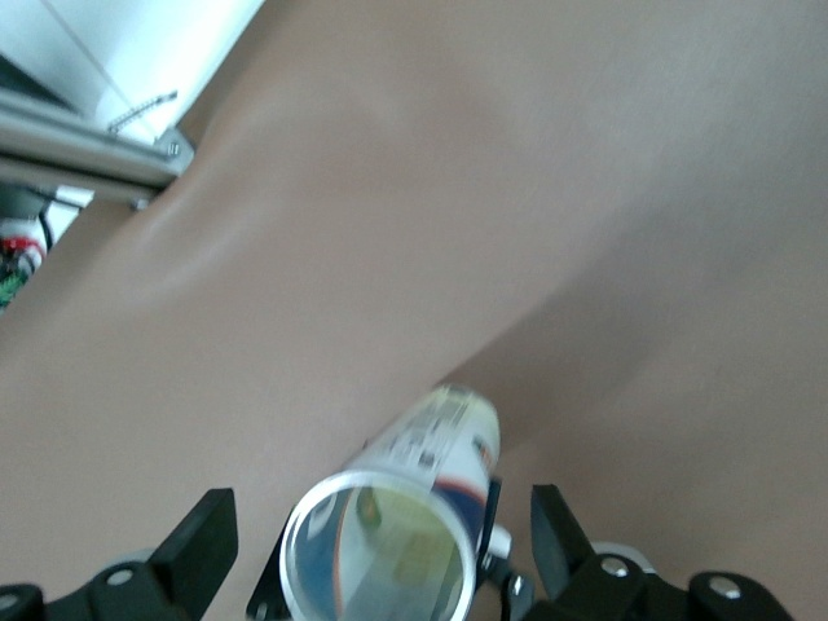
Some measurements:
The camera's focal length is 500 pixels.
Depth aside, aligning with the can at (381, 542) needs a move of 0.4 cm left and 4.4 cm down.
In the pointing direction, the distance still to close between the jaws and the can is 4.5 cm.
